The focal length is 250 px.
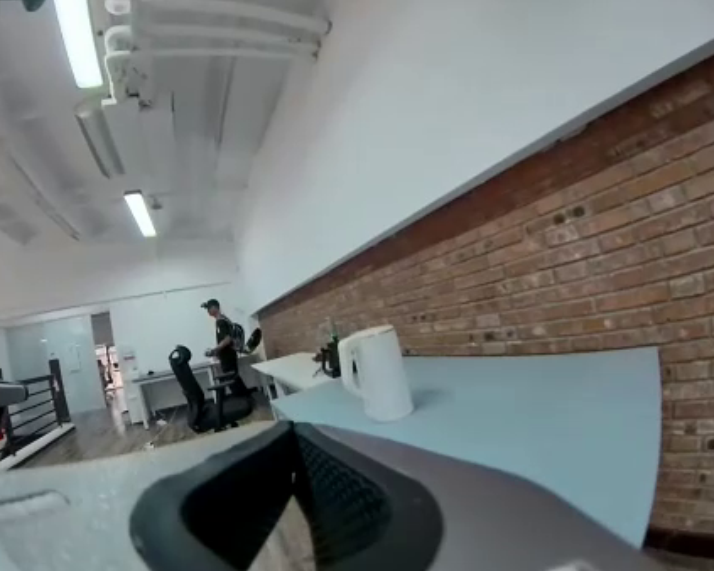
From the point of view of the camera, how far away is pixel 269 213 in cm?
258.8

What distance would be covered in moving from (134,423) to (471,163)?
4796 millimetres

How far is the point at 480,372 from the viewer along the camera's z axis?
2.955 feet

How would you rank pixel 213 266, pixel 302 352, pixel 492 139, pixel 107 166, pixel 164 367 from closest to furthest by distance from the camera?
pixel 492 139 < pixel 107 166 < pixel 302 352 < pixel 164 367 < pixel 213 266

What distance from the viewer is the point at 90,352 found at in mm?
2974

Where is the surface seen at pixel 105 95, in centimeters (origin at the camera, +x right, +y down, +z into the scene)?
(-155.1, -135.1, 96.9)

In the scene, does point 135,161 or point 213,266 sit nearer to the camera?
point 135,161

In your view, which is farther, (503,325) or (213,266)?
(213,266)

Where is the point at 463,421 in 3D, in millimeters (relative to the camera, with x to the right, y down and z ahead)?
(273, 322, 583)

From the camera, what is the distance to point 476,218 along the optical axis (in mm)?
1014

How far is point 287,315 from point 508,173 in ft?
8.612

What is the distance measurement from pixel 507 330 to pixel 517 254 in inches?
11.15

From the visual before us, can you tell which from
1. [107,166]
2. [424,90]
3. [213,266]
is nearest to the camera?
[424,90]

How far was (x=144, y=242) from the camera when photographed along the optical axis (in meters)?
3.475

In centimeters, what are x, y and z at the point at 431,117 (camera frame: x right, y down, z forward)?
(31.3, -64.7, 93.2)

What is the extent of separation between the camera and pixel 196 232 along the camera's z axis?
3.962 metres

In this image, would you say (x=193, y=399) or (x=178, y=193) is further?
(x=178, y=193)

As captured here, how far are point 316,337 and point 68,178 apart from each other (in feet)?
11.672

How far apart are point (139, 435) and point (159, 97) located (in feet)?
12.527

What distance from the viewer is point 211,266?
4111mm

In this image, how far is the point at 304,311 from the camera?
8.364 ft

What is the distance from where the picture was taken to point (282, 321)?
125.63 inches

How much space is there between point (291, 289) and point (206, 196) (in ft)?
6.758
